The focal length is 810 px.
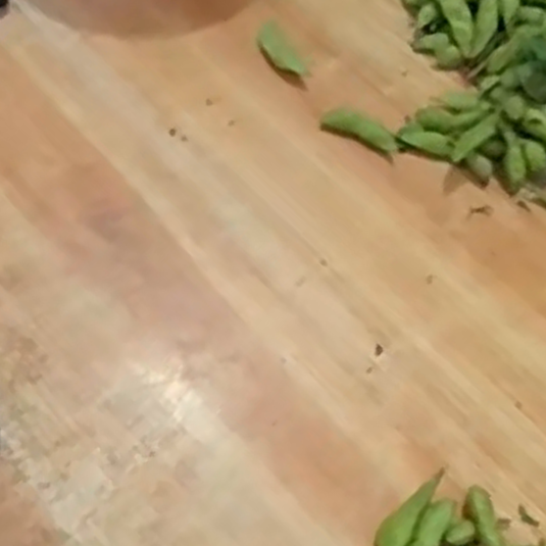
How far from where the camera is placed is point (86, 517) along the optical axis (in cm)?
30.5

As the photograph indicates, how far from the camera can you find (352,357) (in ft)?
1.196

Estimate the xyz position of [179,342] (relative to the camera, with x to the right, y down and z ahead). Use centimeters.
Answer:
(-4.2, 3.1, 35.3)

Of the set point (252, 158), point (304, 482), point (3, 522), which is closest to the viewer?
point (3, 522)

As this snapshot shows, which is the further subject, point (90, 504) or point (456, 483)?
point (456, 483)

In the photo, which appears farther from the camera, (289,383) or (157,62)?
(157,62)

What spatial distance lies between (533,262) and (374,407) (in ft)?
0.373

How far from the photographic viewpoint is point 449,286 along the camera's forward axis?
394 millimetres

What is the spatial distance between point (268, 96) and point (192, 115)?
44 mm

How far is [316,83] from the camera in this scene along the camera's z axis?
1.464 feet

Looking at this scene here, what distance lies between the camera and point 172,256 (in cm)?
37.5

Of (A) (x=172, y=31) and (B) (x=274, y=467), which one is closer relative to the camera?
(B) (x=274, y=467)

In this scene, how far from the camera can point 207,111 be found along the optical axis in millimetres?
425

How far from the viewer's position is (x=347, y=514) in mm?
326

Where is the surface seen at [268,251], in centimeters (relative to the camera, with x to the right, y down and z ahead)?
(-0.3, -1.0, 38.6)

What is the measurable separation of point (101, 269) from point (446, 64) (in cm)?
22.6

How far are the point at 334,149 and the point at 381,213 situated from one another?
1.72 inches

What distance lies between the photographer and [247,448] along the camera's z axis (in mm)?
333

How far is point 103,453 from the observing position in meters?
0.321

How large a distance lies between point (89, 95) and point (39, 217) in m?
0.081

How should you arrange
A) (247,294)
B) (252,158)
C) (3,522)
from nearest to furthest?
(3,522) → (247,294) → (252,158)

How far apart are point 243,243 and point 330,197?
5.3 centimetres

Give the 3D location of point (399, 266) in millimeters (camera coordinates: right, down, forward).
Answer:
(58, -2, 395)
